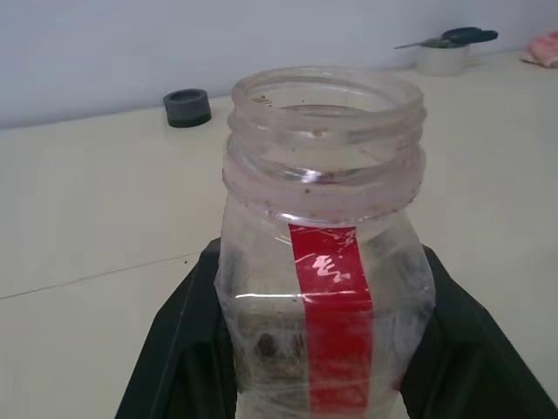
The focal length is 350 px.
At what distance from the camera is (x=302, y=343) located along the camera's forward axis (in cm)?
6.0

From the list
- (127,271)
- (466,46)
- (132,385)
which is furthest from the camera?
(466,46)

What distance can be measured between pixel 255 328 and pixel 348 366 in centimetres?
1.8

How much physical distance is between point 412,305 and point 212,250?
0.041 m

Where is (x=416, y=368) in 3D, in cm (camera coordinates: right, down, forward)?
(2.7, 3.1, 6.6)

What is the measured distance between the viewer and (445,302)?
0.066m

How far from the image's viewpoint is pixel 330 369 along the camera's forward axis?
0.062m

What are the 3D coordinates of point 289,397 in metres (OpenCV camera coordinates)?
(0.002, 0.036, 0.067)

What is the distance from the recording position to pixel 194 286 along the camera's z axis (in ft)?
0.224

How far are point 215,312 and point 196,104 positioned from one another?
0.451m

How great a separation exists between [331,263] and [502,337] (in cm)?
3.4

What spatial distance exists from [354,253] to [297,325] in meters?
0.017

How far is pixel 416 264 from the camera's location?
68 mm

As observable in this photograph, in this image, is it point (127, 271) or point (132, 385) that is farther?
point (127, 271)

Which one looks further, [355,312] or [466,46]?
[466,46]

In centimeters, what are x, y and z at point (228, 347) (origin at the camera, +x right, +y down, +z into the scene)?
(-0.9, 2.5, 6.3)

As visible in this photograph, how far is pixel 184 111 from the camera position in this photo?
0.469 metres

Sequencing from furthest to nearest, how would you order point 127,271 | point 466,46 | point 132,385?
point 466,46
point 127,271
point 132,385

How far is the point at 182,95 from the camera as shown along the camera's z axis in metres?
0.503

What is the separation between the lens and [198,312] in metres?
0.063

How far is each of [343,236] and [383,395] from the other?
34 millimetres

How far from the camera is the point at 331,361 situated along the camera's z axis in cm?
6.1

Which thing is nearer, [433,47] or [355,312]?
[355,312]
